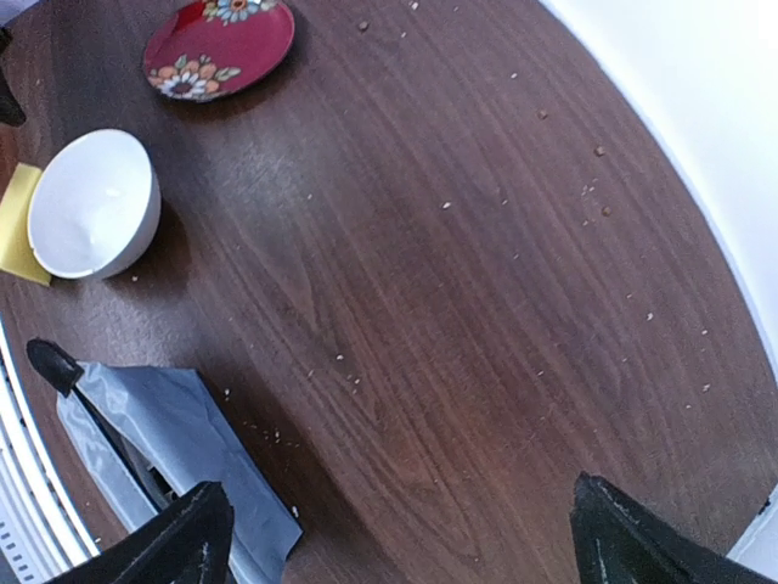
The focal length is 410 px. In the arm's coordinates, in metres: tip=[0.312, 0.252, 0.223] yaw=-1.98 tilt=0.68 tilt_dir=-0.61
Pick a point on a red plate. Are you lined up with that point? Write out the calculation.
Red plate: at (220, 45)
Where the gripper would land if lowered vertically: (357, 432)
Error right in the picture ≈ -0.145 m
Error up in the picture ≈ 0.352 m
Picture right, in the arm's axes = (cos(yaw), sin(yaw)) = (cos(-1.98), sin(-1.98)) = (-0.398, -0.917)
Picture up, in the arm's axes = (-sin(yaw), cos(yaw)) = (0.917, -0.398)
Move = error right · picture right + error up · picture up = -0.145 · (-0.398, -0.917) + 0.352 · (0.917, -0.398) = (0.380, -0.007) m
Goal = tip + move = (0.312, 0.252) + (0.380, -0.007) = (0.692, 0.245) m
Length of the move = √(0.380² + (-0.007)²) = 0.380 m
Lined up (within 0.02 m)? 0.380 ≥ 0.02, so no
